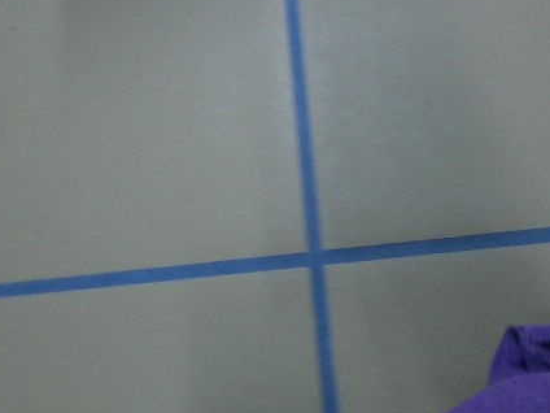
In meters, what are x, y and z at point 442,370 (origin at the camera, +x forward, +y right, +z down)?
(0.362, 0.103, 0.100)

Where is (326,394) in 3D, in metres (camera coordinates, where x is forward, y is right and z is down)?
(0.370, 0.032, 0.116)

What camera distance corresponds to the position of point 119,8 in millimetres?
487

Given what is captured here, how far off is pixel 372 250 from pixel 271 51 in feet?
0.559

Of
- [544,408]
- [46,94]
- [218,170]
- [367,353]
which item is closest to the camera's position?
[544,408]

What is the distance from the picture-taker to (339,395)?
368mm

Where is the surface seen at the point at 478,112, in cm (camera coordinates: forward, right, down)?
(41.0, 14.1, -6.5)

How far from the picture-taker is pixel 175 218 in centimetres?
42.3

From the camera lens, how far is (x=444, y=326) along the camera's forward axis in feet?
1.214

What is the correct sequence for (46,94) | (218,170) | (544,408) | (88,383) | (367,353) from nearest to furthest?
(544,408) → (367,353) → (88,383) → (218,170) → (46,94)

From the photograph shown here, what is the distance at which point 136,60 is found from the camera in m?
0.469

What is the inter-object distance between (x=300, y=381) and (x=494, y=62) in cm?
25.7

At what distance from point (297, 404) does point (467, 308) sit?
12.2 centimetres

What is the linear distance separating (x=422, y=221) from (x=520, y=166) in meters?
0.075

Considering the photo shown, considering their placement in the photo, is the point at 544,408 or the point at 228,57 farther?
the point at 228,57

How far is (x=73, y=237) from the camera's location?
0.432m

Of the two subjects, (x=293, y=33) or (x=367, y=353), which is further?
(x=293, y=33)

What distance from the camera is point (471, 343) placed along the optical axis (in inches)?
14.34

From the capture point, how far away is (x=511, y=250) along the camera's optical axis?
14.87 inches

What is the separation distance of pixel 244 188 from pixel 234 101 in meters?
0.069

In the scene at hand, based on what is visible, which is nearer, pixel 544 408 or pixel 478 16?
pixel 544 408

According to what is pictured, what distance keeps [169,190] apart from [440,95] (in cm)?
20.3

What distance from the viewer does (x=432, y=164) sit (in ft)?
1.325
